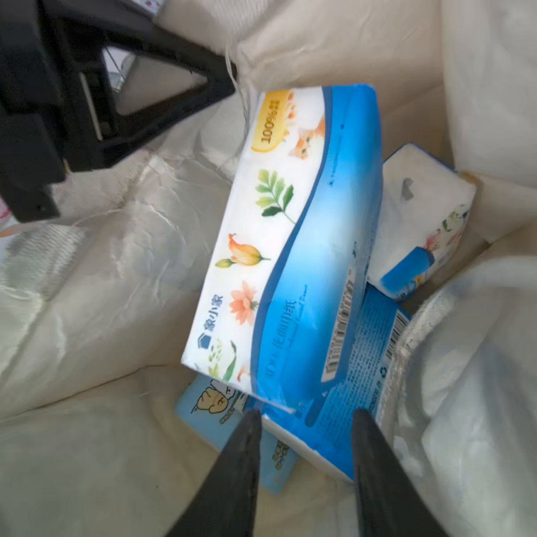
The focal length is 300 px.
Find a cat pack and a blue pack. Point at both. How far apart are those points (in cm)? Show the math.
Cat pack: at (279, 304), depth ≈ 13.3 cm
Blue pack: at (211, 405), depth ≈ 23.4 cm
Offset in the image plane ≈ 10.7 cm
Depth offset = 23.4 - 13.3 = 10.1 cm
Straight-line distance = √(offset in the image plane² + depth offset²) = √(10.7² + 10.1²) = 14.7 cm
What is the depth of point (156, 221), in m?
0.18
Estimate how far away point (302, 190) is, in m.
0.14
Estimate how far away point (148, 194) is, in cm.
17.4
